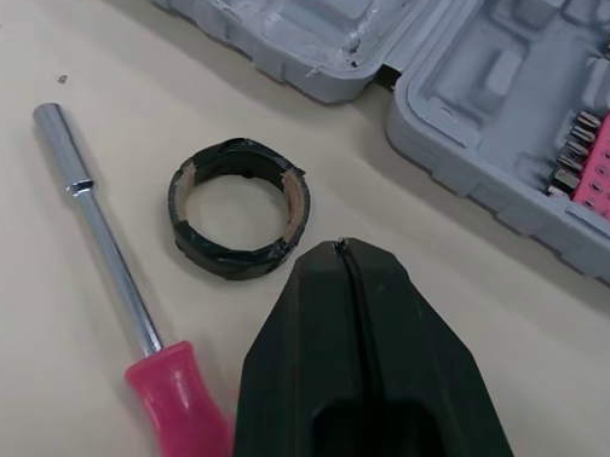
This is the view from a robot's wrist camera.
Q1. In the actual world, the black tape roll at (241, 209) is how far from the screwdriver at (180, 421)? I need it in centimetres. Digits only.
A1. 6.3

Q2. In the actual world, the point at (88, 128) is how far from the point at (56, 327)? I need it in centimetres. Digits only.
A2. 6.5

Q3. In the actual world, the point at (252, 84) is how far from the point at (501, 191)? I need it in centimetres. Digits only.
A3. 9.3

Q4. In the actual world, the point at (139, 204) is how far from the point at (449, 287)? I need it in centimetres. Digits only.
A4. 9.8

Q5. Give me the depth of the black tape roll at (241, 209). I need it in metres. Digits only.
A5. 0.149

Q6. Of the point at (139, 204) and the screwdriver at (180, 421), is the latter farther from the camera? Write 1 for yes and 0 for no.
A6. 0

